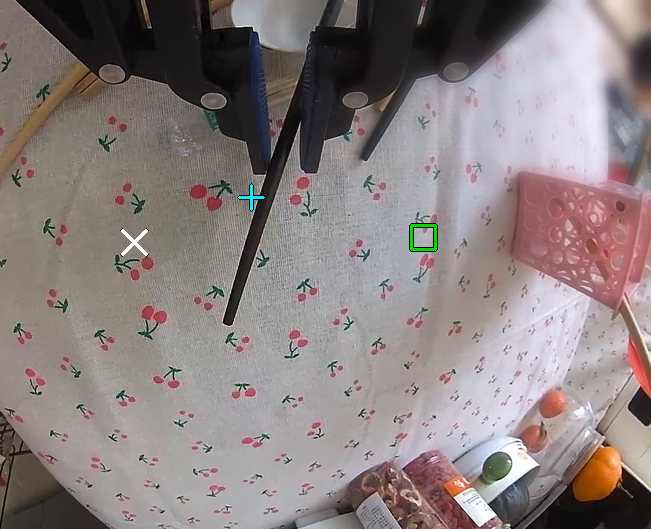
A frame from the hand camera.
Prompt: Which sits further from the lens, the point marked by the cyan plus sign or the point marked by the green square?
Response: The point marked by the green square

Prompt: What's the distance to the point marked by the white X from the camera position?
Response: 4.8 in

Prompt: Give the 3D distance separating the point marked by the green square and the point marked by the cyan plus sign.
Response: 3.9 in

